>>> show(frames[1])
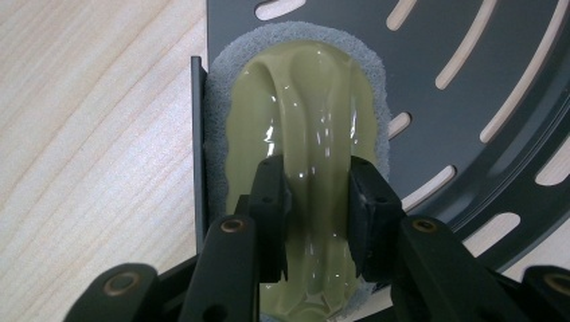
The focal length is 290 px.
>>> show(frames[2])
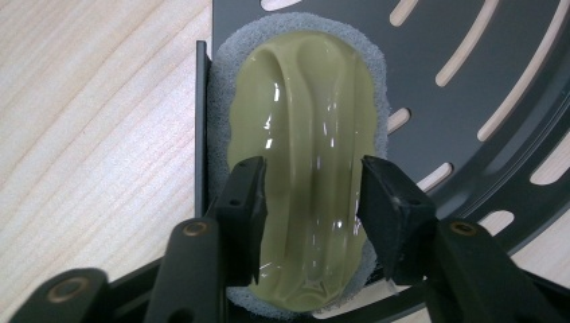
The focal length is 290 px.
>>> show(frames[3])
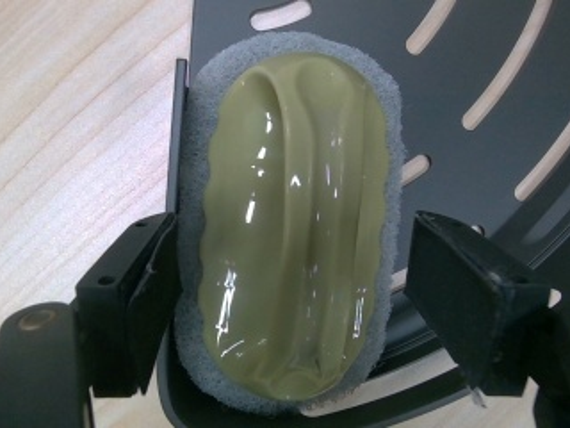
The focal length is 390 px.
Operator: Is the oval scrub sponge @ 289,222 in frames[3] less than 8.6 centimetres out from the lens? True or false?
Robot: False
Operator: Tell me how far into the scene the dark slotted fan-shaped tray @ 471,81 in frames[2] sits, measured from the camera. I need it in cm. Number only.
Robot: 15.7
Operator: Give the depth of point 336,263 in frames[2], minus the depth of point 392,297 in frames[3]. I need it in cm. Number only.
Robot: -7.6
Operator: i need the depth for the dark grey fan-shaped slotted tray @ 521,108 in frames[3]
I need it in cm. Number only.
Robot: 17.6
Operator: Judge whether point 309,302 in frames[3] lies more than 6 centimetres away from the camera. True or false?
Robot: True
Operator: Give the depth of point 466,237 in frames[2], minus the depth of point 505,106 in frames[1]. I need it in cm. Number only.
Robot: -9.5
